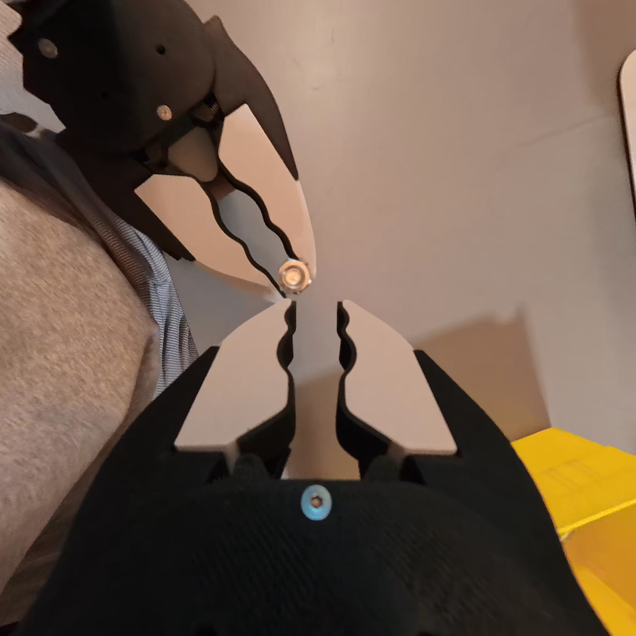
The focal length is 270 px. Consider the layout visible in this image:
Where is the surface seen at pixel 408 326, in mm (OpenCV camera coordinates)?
(93, 8, 274)

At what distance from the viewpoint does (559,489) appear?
0.221 meters

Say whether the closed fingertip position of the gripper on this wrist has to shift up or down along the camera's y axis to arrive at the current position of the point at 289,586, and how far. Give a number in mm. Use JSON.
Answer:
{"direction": "down", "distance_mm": 48}

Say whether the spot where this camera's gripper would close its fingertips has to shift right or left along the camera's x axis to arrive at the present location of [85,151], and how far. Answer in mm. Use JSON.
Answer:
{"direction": "left", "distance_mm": 105}

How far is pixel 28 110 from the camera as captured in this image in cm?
18.5

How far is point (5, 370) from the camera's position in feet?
0.612

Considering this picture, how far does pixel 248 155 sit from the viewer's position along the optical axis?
0.136 m

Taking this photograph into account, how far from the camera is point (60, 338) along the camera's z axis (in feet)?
0.703

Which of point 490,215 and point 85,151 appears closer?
point 85,151

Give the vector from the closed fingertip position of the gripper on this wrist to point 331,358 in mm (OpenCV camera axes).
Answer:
(14, 48, 123)

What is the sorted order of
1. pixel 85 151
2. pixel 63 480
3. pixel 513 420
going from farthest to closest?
pixel 513 420 > pixel 63 480 > pixel 85 151

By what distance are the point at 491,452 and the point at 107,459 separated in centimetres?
9.0

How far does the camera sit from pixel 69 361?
0.213 m

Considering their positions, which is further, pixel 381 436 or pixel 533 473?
pixel 533 473

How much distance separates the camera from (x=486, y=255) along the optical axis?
27.6cm

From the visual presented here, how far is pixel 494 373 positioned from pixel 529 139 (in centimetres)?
24.2

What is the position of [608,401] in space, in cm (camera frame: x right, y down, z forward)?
(33.4, 9.7, 30.7)

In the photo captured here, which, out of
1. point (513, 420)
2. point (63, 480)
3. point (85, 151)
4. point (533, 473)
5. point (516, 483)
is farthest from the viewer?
point (513, 420)

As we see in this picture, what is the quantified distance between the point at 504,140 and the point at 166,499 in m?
0.372

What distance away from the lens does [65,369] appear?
0.209 metres

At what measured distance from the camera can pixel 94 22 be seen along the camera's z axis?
10.6 centimetres

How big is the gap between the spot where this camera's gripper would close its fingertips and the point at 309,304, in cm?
11.6

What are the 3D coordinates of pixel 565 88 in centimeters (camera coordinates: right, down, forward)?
(24.9, -23.1, 26.8)

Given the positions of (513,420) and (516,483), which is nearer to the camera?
(516,483)

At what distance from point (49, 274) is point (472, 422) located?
306 mm

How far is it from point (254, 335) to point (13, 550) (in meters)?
0.207

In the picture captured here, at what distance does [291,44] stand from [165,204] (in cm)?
22.1
